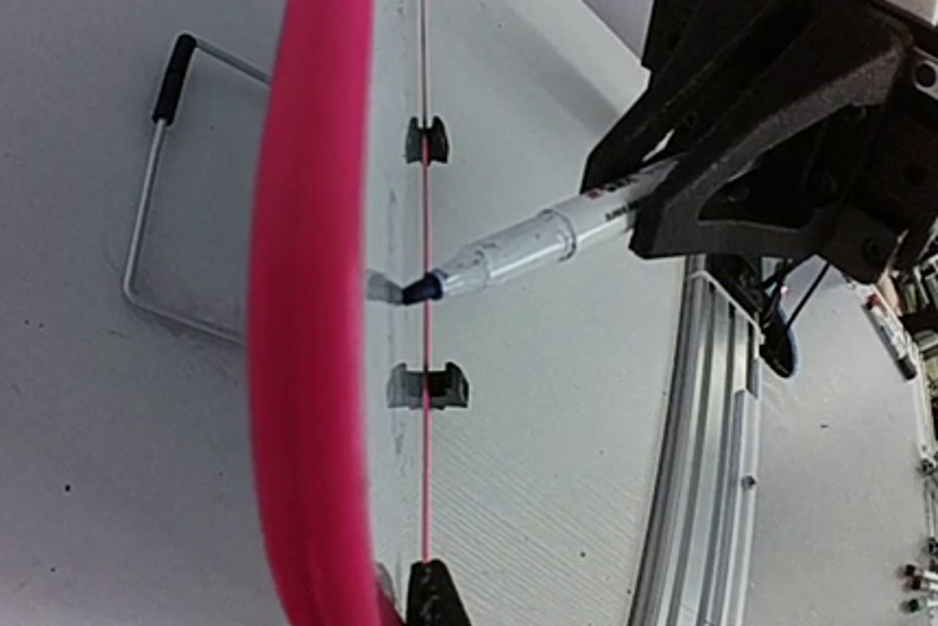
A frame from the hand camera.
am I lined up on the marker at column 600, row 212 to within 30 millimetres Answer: no
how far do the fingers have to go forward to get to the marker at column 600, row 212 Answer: Around 58 millimetres forward.
